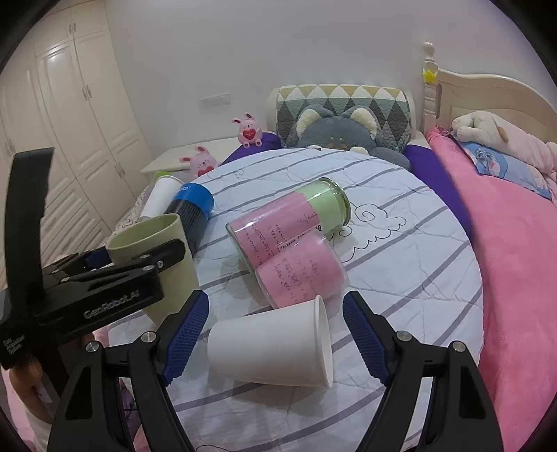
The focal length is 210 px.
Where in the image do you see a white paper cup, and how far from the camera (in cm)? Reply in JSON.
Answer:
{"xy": [272, 348], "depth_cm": 12.3}

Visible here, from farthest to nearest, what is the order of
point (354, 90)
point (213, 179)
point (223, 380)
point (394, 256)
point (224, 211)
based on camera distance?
point (354, 90) → point (213, 179) → point (224, 211) → point (394, 256) → point (223, 380)

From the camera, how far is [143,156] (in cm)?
168.5

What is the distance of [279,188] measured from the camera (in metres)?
0.360

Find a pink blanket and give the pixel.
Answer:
(515, 277)

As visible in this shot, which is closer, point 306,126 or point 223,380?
point 223,380

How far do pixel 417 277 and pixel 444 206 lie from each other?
163 millimetres

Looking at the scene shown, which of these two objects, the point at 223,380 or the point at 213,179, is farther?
the point at 213,179

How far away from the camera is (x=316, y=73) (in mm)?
884

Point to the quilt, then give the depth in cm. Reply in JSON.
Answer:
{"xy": [400, 271], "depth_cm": 20.6}

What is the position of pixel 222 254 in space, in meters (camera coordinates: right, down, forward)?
(-0.067, 0.021, 0.274)

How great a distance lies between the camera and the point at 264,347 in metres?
0.125

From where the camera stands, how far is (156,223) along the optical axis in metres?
0.188

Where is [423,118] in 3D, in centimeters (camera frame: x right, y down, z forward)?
(78.4, -63.2, 79.5)

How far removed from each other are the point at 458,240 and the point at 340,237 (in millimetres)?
174

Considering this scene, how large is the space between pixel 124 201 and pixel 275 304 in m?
2.013

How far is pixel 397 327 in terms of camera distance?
0.164 m

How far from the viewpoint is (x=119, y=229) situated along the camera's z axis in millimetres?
1159

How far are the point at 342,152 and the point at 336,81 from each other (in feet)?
2.660

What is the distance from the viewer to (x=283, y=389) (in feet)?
0.486
